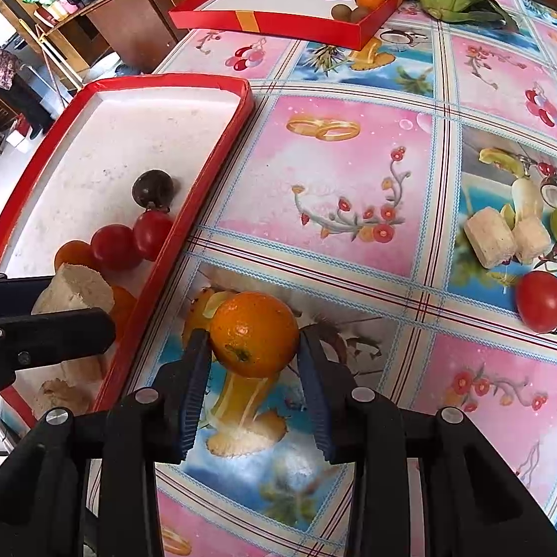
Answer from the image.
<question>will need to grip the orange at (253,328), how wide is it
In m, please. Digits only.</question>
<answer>0.033</answer>
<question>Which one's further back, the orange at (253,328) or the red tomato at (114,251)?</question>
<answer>red tomato</answer>
